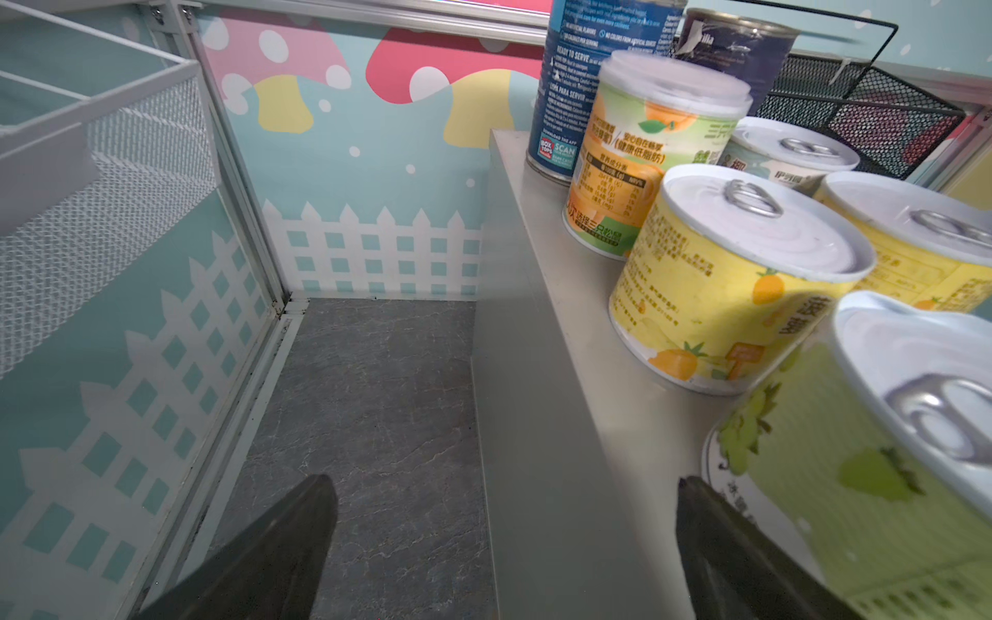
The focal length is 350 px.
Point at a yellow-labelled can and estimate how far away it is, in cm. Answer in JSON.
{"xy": [745, 259], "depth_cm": 11.0}
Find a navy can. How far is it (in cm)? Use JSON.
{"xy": [594, 29], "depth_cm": 20.8}
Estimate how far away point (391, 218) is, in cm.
59.6
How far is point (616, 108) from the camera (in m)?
0.17
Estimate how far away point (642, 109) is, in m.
0.16
